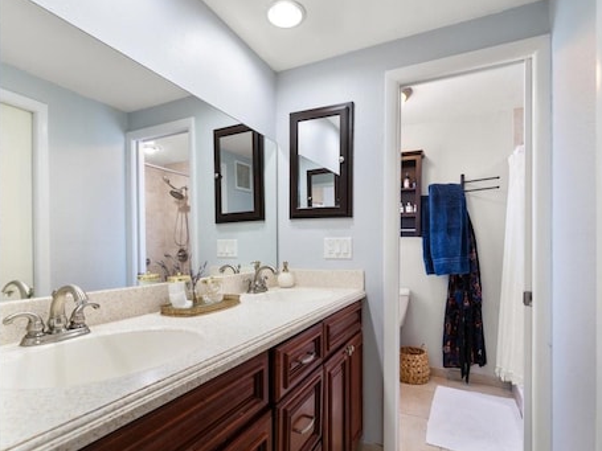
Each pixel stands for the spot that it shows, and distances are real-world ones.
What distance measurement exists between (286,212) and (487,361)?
2.04 metres

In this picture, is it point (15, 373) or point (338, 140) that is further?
point (338, 140)

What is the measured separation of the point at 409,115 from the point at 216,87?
179cm

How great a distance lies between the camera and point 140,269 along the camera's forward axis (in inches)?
47.0

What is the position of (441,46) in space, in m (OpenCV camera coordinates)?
(0.67, -0.85, 1.66)

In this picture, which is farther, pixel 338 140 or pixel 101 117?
pixel 338 140

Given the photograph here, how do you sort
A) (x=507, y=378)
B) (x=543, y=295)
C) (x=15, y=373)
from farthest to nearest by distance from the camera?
1. (x=507, y=378)
2. (x=543, y=295)
3. (x=15, y=373)

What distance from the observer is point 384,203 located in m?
1.70

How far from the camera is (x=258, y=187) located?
1.89m

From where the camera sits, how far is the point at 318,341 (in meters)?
1.20

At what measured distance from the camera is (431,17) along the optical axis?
5.22 ft

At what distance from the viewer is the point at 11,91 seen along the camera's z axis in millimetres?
852

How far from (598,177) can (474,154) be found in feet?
6.55

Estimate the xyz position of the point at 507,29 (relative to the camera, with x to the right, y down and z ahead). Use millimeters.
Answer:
(911, -862, 1546)

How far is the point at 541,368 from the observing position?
1.37 meters

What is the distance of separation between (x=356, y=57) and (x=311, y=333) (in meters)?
1.47

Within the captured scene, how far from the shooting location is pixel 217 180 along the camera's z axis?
1.62 m

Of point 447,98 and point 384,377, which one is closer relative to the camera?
point 384,377

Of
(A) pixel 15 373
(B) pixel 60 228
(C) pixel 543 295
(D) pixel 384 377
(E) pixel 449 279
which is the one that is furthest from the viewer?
(E) pixel 449 279

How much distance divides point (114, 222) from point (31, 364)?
510 mm

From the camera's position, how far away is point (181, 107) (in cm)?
136

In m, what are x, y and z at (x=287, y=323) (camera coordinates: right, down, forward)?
(-0.04, 0.30, 0.97)

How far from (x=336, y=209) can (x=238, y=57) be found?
915mm
